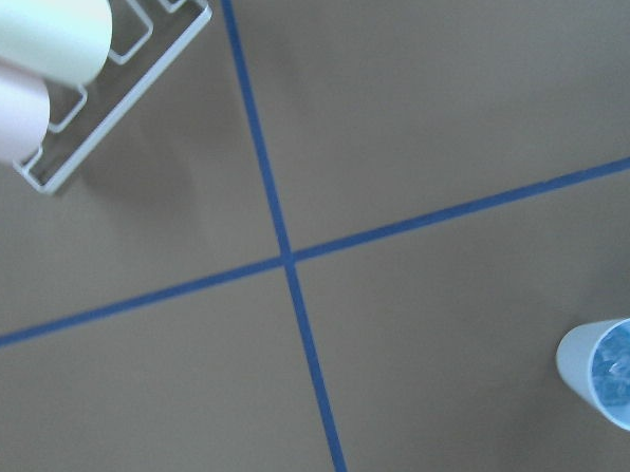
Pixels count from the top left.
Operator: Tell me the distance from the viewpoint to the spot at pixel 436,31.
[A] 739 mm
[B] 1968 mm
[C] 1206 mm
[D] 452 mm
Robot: D
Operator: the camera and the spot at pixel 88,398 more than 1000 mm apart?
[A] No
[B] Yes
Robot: A
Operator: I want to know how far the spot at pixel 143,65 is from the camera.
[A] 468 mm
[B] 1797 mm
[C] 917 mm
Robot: A
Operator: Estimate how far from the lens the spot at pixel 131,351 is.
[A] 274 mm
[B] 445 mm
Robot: B
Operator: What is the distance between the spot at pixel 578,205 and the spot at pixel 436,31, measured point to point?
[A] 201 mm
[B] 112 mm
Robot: A
